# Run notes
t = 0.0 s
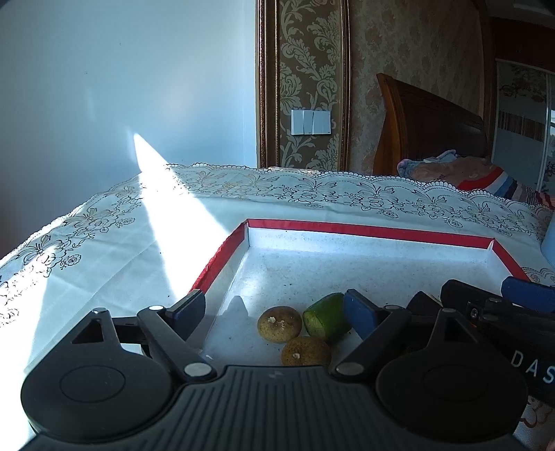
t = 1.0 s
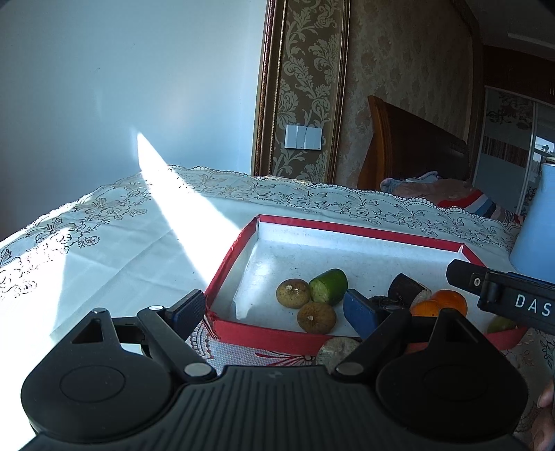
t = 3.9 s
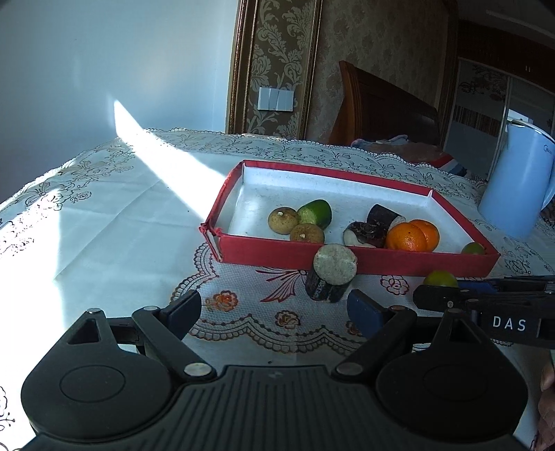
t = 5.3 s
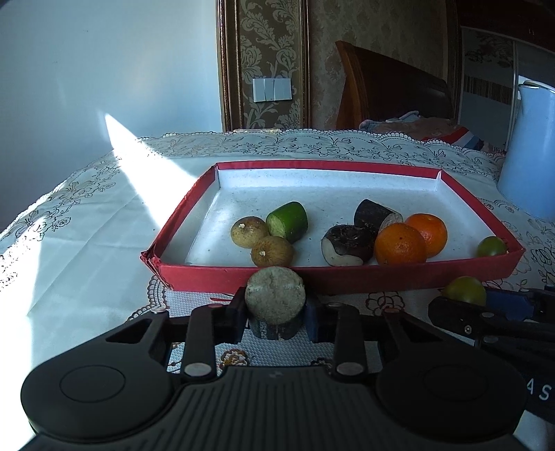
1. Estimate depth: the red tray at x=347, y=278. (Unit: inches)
~6.3 in.
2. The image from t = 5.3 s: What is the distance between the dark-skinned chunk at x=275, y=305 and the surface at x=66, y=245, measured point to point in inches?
~10.3 in.
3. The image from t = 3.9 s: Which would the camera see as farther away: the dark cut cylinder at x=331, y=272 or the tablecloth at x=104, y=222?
The tablecloth.
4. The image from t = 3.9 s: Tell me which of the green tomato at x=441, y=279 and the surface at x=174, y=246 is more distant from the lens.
The surface at x=174, y=246.
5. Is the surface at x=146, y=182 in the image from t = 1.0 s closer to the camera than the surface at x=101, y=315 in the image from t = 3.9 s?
No.
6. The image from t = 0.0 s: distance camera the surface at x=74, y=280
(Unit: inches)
~8.8 in.
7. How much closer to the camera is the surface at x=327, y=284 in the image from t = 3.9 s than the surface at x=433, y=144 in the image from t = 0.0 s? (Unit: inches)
40.3 in.
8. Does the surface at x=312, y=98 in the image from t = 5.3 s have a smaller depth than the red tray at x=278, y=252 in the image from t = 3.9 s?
No.
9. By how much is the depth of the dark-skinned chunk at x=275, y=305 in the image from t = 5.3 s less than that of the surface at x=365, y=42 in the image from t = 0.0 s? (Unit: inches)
29.7 in.
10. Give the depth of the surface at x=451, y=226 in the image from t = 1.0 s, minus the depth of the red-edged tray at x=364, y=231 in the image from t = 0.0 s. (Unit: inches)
8.9 in.
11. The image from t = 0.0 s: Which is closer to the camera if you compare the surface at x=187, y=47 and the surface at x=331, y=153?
The surface at x=187, y=47.
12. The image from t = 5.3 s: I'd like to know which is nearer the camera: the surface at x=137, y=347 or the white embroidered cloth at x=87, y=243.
The surface at x=137, y=347.
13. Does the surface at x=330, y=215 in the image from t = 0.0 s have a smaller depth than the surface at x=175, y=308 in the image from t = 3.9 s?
No.
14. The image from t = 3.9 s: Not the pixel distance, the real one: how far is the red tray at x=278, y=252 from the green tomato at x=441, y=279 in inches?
~5.2 in.
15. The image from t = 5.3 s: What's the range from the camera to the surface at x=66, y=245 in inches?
~9.0 in.
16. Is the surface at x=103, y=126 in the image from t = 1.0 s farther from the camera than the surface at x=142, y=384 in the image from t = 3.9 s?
Yes.
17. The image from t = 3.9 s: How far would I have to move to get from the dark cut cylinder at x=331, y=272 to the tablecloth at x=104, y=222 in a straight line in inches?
~9.3 in.
